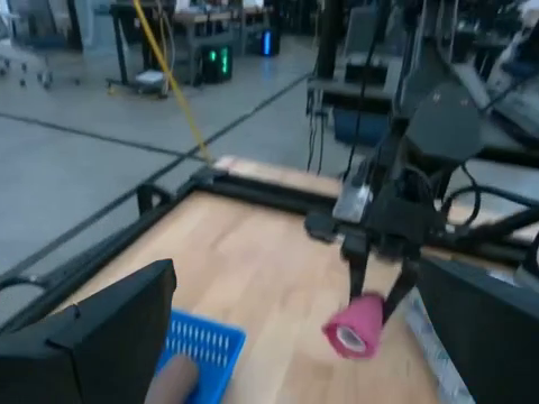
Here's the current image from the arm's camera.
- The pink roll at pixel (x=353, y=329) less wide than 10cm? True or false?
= true
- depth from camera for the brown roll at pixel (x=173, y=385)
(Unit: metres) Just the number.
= 0.335
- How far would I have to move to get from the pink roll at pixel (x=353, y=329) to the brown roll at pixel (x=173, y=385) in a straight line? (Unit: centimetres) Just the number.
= 17.3
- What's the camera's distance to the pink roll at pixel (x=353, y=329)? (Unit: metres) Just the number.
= 0.305
